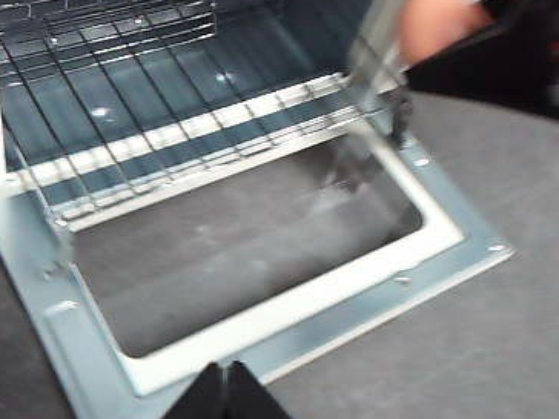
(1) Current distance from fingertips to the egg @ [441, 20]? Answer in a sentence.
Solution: The Euclidean distance from the gripper fingertips to the egg @ [441, 20] is 30.2 centimetres.
